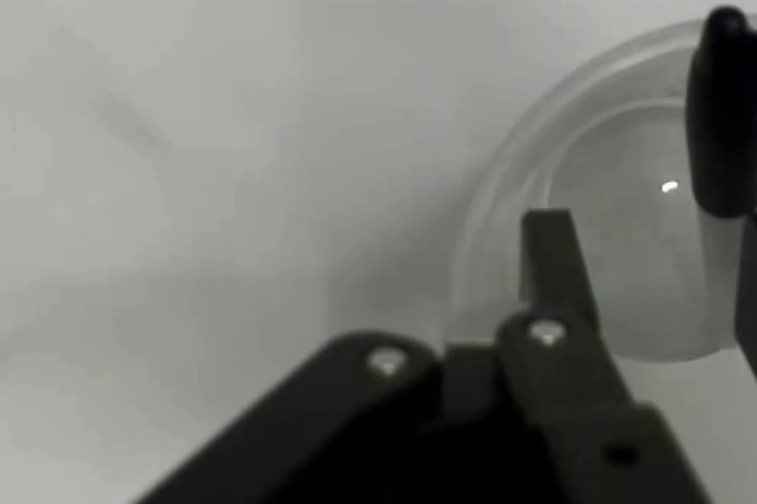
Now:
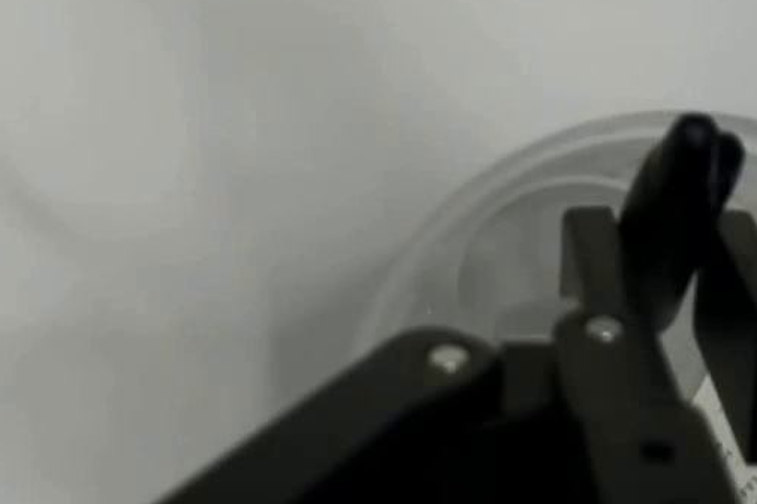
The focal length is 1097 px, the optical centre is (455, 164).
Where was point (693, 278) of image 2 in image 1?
moved
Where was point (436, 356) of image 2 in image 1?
on the gripper
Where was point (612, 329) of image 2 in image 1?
on the gripper
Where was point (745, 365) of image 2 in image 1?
on the gripper
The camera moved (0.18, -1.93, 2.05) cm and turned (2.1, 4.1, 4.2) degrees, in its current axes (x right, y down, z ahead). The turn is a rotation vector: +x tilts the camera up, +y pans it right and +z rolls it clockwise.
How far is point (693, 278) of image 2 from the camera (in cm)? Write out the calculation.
Match in image 1: it moved, so can't triangulate
Depth by eye ≈ 16.4 cm
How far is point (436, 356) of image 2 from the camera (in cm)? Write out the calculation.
Match in image 1: it moves with the camera, so can't triangulate
Depth by eye ≈ 11.9 cm
